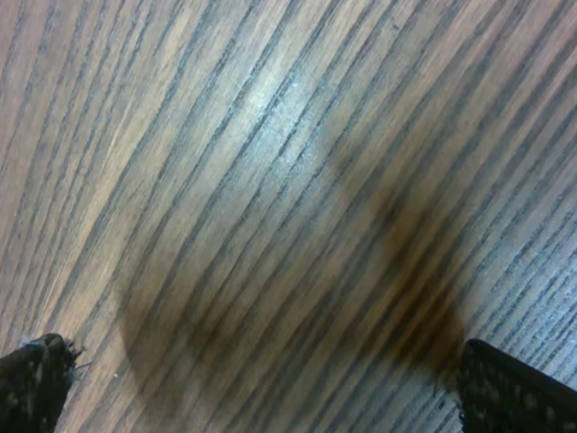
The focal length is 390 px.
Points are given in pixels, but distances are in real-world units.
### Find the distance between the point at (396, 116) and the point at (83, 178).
Straight line: 9.0 centimetres.

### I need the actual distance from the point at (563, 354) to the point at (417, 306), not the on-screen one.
Roughly 3.6 centimetres in a straight line.

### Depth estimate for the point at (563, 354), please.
Looks like 9.9 centimetres.

